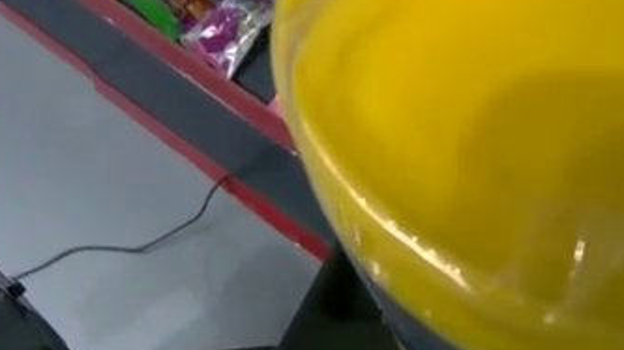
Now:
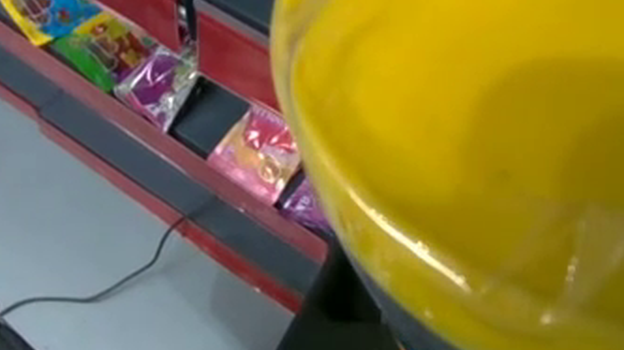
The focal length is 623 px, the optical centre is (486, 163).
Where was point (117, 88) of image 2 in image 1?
[183, 37]
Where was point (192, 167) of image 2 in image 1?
[252, 112]
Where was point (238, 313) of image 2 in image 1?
[278, 269]
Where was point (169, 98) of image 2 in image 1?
[233, 48]
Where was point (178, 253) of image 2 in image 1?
[223, 210]
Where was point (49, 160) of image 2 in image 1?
[101, 116]
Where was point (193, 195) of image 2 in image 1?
[243, 151]
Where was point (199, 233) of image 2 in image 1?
[244, 190]
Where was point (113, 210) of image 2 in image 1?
[161, 166]
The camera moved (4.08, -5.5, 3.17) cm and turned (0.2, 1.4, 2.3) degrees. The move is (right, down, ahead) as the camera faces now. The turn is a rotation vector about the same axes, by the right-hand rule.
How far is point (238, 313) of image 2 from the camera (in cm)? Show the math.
Match in image 1: (278, 269)
Lens distortion: small
Without the rotation = (278, 269) rotated by (-0.2, -1.4, -2.3) degrees = (265, 281)
Shift in y = 281 - 313 = -32 px
Pixels from centre = 281 - 163 = 118 px
Depth = (focal length × move down - pixels from centre × move ahead) / shift = (623 × (-5.5) - 118 × 3.17) / (-32) = (-3426.5 - 374.06) / (-32) = -3800.56 / (-32) = 118.8 cm
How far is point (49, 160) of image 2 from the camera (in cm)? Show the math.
Match in image 1: (101, 116)
Lens distortion: small
Without the rotation = (101, 116) rotated by (-0.2, -1.4, -2.3) degrees = (78, 134)
Shift in x = 78 - 49 = 29 px
Pixels from centre = 78 - 486 = -408 px
Depth = (focal length × move right - pixels from centre × move ahead) / shift = (623 × 4.08 - (-408) × 3.17) / 29 = (2541.84 - (-1293.36)) / 29 = 3835.2 / 29 = 132.2 cm
